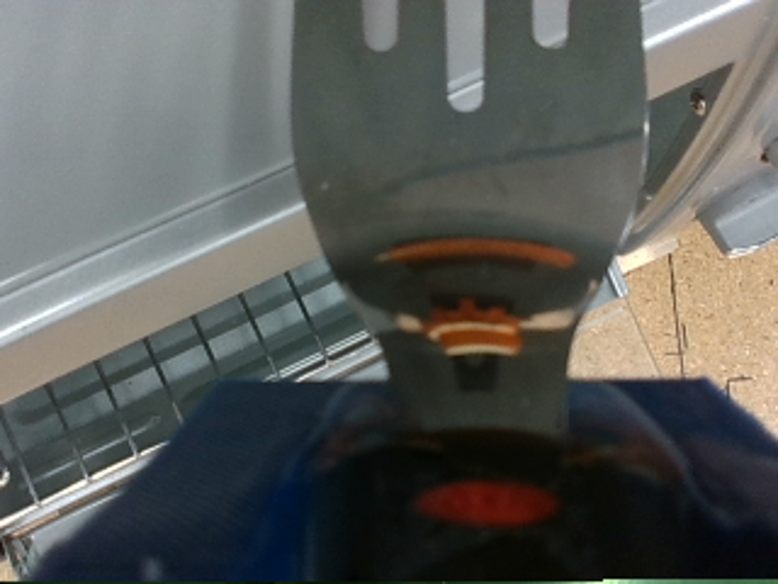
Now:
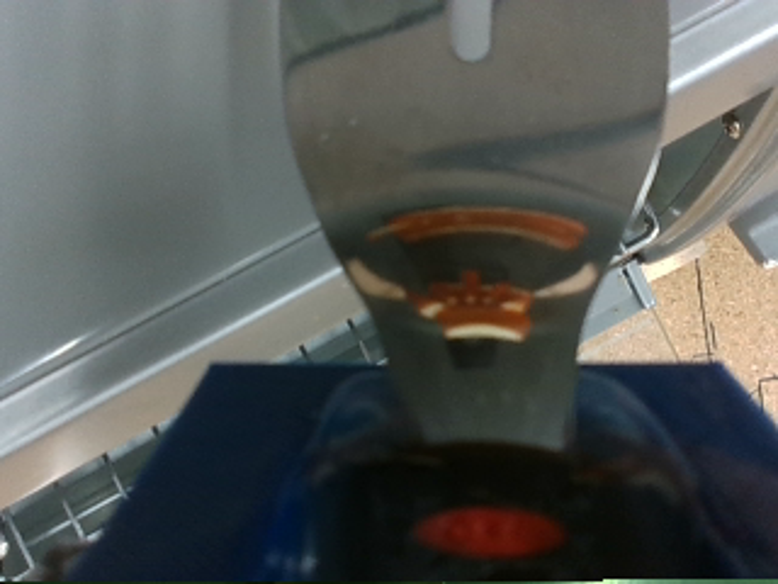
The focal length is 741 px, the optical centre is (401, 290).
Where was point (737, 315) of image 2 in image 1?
[708, 317]
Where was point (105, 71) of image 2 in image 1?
out of view
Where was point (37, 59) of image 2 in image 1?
out of view
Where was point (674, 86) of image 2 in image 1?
[646, 44]
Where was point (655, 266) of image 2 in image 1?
[629, 258]
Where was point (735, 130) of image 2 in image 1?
[701, 107]
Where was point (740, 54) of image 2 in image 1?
[703, 22]
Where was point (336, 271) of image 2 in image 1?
hidden
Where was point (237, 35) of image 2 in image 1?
out of view
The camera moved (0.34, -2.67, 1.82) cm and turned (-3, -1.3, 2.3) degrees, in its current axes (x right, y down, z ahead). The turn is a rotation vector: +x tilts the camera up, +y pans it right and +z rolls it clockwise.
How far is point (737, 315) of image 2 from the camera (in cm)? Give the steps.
Same point in image 1: (708, 317)
Lens distortion: small
Corrected for the turn = (708, 317) rotated by (3, 1.3, -2.3) degrees = (728, 265)
Parallax in y = 265 − 315 = -50 px
Pixels from centre = 265 − 290 = -25 px
Depth = (focal length × move down − pixels from centre × move ahead) ÷ parallax = (741 × (-2.67) − (-25) × 1.82) ÷ (-50) = (-1978.47 − (-45.5)) ÷ (-50) = -1932.97 ÷ (-50) = 38.7 cm
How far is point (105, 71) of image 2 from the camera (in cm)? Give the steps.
Same point in image 1: out of view, so can't triangulate
Depth by eye ≈ 13.5 cm
